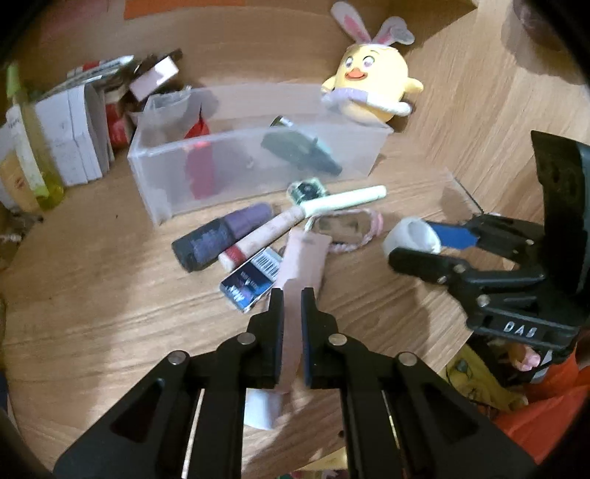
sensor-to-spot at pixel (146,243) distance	169 mm
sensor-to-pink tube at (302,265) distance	161 mm
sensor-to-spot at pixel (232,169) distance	181 mm
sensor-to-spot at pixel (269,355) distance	74 mm
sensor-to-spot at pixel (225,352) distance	70 mm
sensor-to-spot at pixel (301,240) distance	177 mm
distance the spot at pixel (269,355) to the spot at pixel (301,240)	112 mm
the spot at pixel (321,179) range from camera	243 mm
